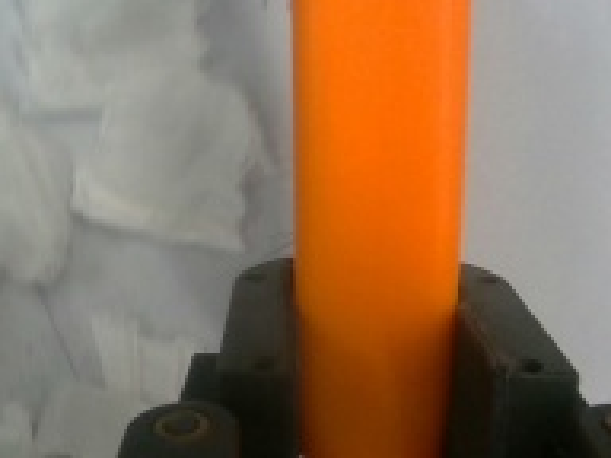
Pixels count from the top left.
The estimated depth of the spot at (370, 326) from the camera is 0.088m.
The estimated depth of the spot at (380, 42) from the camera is 0.082m.
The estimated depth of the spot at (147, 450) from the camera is 0.066m.
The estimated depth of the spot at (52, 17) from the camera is 0.191m.
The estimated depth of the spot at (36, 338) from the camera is 0.180m.
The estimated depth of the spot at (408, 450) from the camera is 0.091m.
